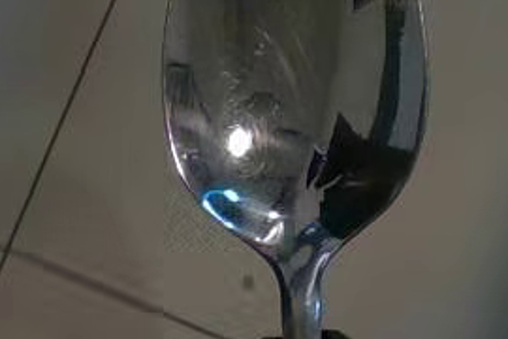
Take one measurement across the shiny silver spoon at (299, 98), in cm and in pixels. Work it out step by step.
Physical span ≈ 4.0 cm
Endpoints: (164, 98), (426, 98)
Apparent span = 426 - 164 = 262 px
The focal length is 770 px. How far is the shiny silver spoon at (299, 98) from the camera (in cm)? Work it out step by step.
Depth = focal length * physical span / apparent span = 770 * 4.0 / 262 = 11.8 cm
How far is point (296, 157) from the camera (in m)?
0.11
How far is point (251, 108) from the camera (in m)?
0.12
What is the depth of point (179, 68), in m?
0.12
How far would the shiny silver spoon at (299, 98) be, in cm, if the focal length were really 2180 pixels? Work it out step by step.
Depth = focal length * physical span / apparent span = 2180 * 4.0 / 262 = 33.3 cm
